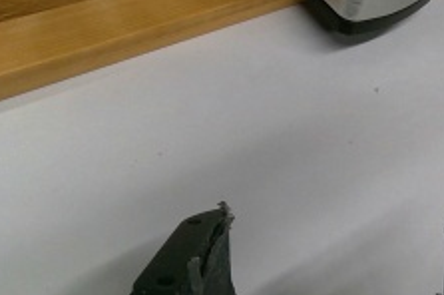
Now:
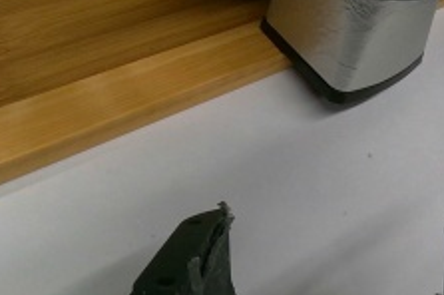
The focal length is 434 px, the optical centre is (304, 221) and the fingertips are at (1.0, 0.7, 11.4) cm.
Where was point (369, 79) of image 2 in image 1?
[378, 9]
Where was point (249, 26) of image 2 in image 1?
out of view
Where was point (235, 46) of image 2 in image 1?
out of view
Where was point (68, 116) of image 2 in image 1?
[77, 32]
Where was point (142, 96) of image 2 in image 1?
[151, 18]
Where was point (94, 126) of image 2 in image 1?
[104, 43]
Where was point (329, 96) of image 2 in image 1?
[338, 28]
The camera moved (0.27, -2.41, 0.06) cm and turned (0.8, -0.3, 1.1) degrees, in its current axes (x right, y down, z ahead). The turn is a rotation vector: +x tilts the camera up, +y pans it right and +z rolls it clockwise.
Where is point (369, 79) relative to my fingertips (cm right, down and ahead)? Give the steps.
In image 1: (378, 9)
Lens distortion: small
Without the rotation = (378, 9) rotated by (-0.8, 0.3, -1.1) degrees = (376, 15)
Disparity in y = 15 - 79 = -64 px
Pixels from centre = 15 - 221 = -206 px
Depth = (focal length * move down - pixels from centre * move ahead) / disparity = (434 * (-2.41) - (-206) * 0.06) / (-64) = (-1045.94 - (-12.36)) / (-64) = -1033.58 / (-64) = 16.1 cm
Right of the camera = (x - centre x) * depth / focal length = (369 - 304) * 16.1 / 434 = 2.4 cm
Down from the camera = (y - centre y) * depth / focal length = (79 - 221) * 16.1 / 434 = -5.3 cm
From the fingertips = (right, down, depth) - fingertips = (2.4, -5.3, 16.1) - (1.0, 0.7, 11.4) = (1.4, -6.0, 4.7) cm
Would closing now pinch that exact spot? no
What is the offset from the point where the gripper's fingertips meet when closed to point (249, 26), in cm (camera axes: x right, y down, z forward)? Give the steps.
In image 1: out of view, so can't triangulate
Estimated depth: about 17.3 cm
Right of the camera = (x - centre x) * depth / focal length = (249 - 304) * 17.3 / 434 = -2.2 cm
Down from the camera = (y - centre y) * depth / focal length = (26 - 221) * 17.3 / 434 = -7.8 cm
From the fingertips = (right, down, depth) - fingertips = (-2.2, -7.8, 17.3) - (1.0, 0.7, 11.4) = (-3.2, -8.5, 5.9) cm
Would closing now pinch that exact spot? no
